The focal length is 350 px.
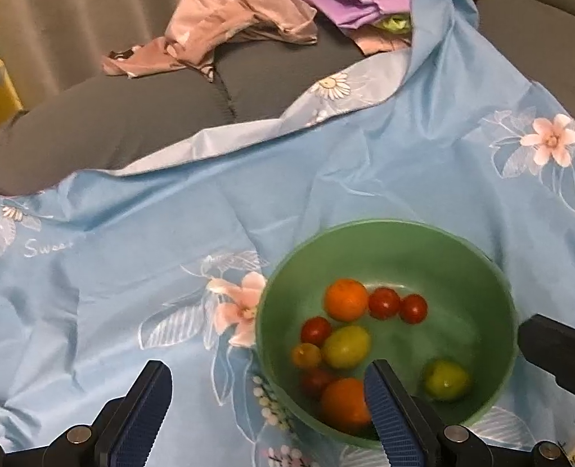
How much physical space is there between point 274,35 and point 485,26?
44.9 centimetres

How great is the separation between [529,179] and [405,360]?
402 millimetres

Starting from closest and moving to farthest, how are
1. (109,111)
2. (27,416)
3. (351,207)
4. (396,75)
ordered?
(27,416) < (351,207) < (109,111) < (396,75)

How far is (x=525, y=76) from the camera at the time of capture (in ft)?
1.65

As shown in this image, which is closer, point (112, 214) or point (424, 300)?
point (424, 300)

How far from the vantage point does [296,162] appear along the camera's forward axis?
535 mm

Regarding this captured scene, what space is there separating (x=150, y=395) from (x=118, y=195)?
488 mm

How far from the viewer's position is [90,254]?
45.9 cm

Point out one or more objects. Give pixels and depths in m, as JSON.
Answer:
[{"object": "green bowl", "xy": [492, 295], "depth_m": 0.255}, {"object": "blue flowered cloth", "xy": [115, 283], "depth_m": 0.403}]

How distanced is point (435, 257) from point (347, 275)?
0.289 ft

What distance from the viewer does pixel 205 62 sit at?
53.5 cm

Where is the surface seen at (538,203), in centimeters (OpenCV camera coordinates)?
(38.4, -5.8, 43.1)

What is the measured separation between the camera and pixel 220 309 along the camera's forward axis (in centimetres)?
32.1

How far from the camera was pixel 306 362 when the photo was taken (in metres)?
0.28

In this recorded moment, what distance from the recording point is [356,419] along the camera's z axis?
0.734 feet

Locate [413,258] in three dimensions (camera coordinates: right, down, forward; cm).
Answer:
(12.3, 2.2, 32.3)

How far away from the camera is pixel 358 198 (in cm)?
46.3

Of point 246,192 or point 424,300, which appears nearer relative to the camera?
point 424,300
